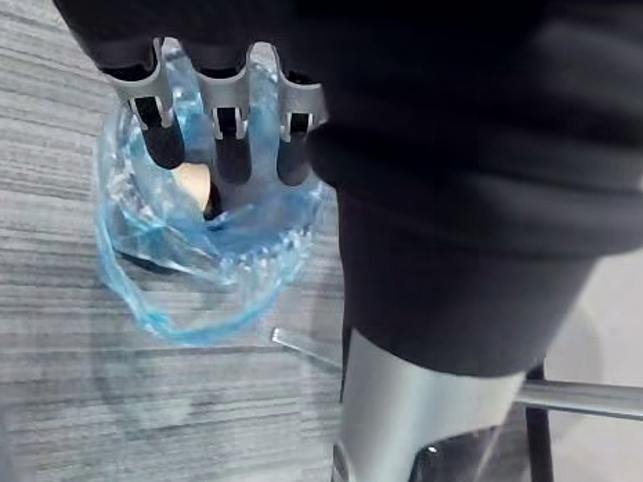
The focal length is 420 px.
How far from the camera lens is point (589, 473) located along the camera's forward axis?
0.95 metres

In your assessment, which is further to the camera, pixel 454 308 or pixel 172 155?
pixel 172 155

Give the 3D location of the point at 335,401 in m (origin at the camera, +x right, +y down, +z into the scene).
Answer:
(0.023, 0.270, 0.705)

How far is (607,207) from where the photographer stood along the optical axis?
6.2 centimetres

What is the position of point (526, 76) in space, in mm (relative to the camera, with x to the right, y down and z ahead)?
(26, -21, 54)

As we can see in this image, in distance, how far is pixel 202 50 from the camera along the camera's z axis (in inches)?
4.17

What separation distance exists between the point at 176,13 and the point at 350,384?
77 millimetres

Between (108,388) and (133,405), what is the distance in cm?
3.9

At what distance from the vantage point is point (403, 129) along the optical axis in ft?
0.20

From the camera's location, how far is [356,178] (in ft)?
0.21

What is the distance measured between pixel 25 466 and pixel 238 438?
0.26 m

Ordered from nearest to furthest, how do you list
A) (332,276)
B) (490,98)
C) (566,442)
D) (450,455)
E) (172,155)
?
(490,98) < (450,455) < (172,155) < (332,276) < (566,442)

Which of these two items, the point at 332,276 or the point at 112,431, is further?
the point at 332,276

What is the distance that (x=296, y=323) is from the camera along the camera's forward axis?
0.69 metres

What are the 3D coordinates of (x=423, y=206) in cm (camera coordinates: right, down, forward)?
(1.5, -0.5, 6.1)

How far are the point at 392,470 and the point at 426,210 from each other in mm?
54

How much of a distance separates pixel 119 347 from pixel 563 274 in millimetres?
578

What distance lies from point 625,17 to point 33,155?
24.10 inches

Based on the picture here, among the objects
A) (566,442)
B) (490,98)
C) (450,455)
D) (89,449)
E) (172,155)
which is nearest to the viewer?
(490,98)

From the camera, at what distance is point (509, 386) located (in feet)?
0.26

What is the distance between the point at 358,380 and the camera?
0.267 feet

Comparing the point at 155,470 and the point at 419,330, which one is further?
the point at 155,470

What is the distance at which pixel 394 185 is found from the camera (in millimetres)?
62
